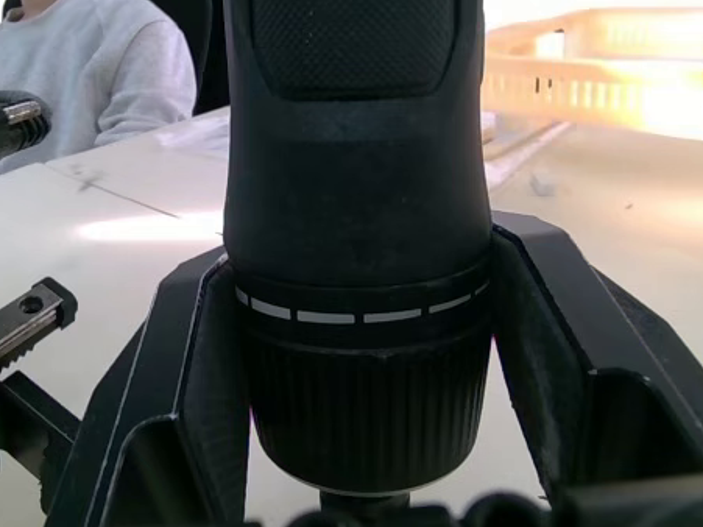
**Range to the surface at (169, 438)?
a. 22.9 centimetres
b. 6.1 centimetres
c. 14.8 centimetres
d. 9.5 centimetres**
b.

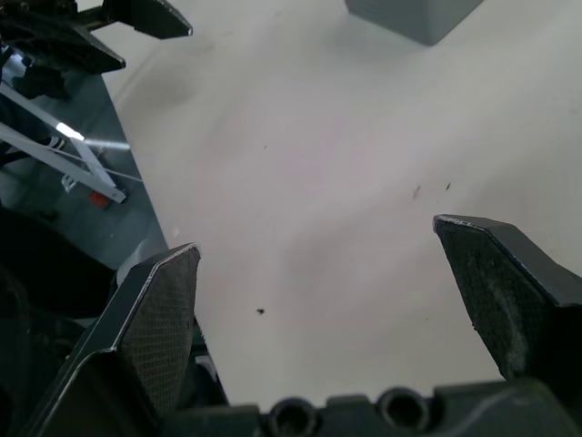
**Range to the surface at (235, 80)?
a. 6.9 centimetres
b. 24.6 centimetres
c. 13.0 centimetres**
b.

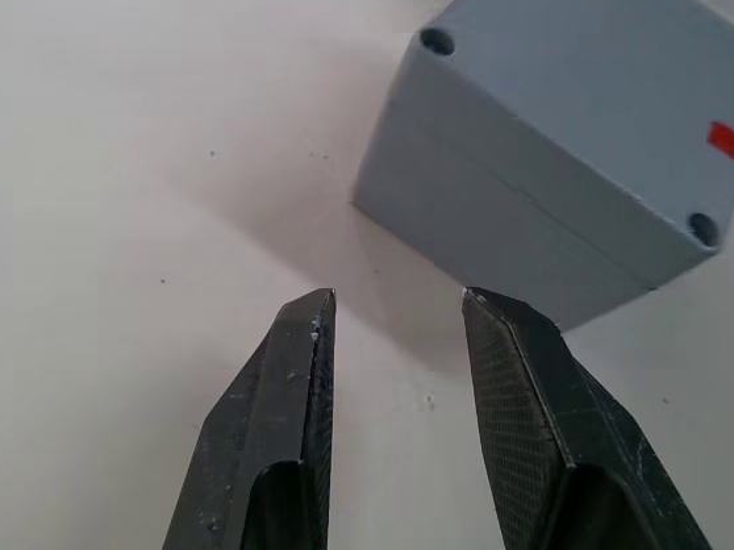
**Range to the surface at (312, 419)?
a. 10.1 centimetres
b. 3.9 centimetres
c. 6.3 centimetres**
c.

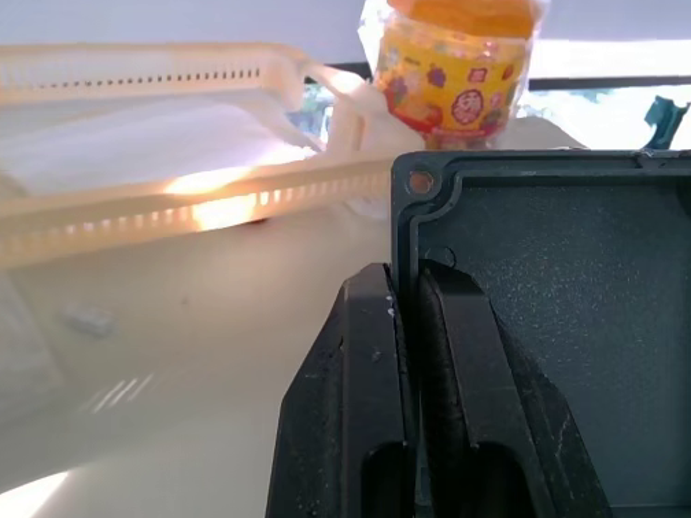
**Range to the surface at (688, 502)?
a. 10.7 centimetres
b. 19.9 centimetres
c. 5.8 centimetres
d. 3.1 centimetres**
a.

